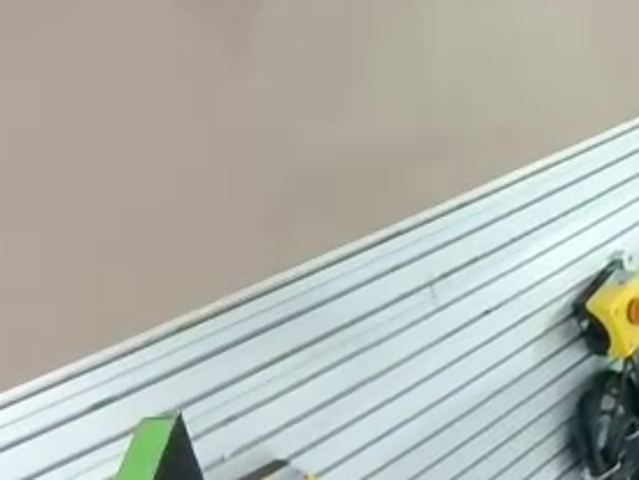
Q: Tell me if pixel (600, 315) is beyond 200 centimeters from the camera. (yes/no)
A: no
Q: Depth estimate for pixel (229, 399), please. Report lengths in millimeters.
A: Approximately 716 millimeters.
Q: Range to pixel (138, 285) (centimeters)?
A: It's about 52.1 centimeters away.
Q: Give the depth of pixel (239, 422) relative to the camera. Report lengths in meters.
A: Depth: 0.723 meters.
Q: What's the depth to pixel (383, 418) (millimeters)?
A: Somewhere near 813 millimeters.
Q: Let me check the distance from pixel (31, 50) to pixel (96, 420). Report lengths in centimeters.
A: roughly 30.8 centimeters
